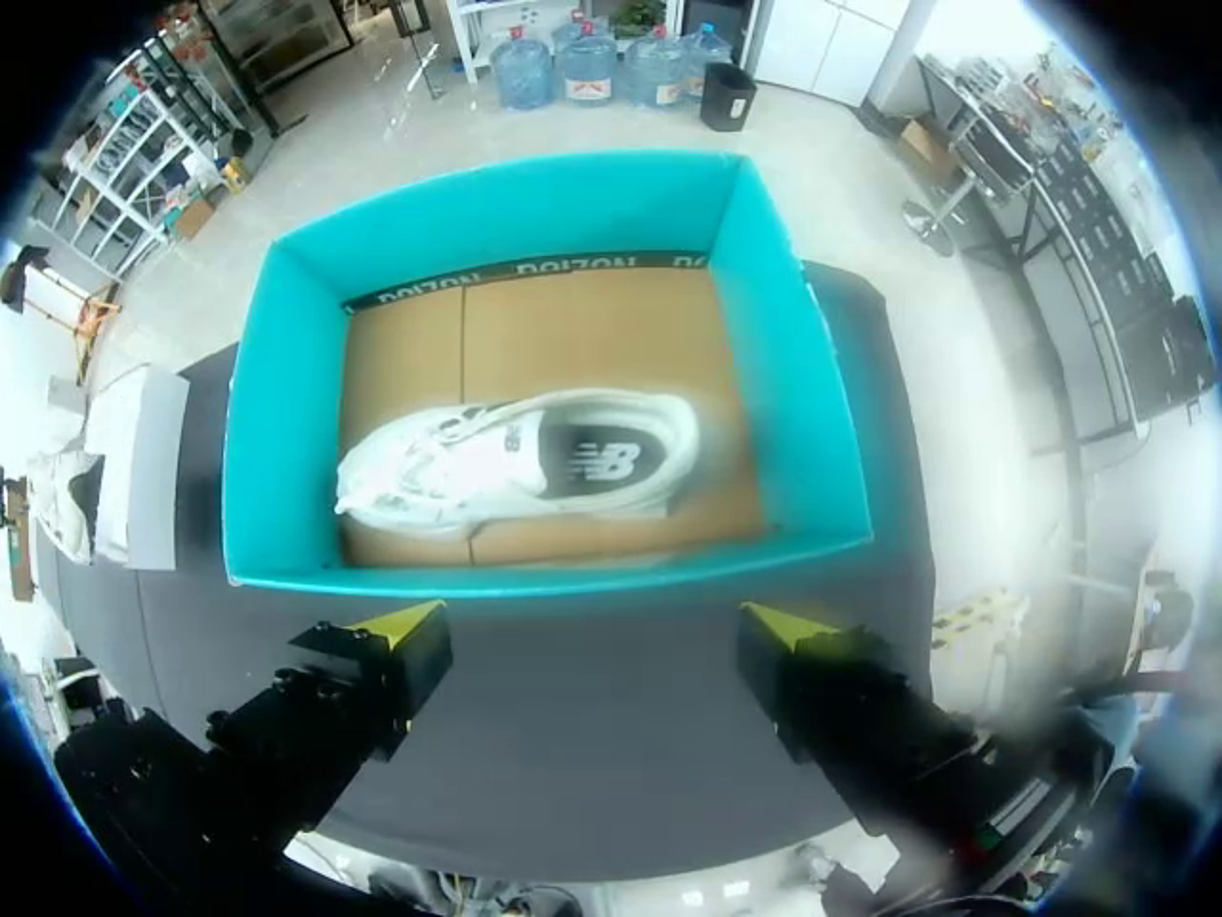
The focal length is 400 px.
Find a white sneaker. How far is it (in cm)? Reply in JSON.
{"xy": [440, 472], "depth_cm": 25.0}
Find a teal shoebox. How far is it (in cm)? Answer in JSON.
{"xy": [697, 209], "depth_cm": 28.3}
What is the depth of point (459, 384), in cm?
35.0
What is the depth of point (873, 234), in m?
1.242
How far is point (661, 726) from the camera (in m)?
0.308
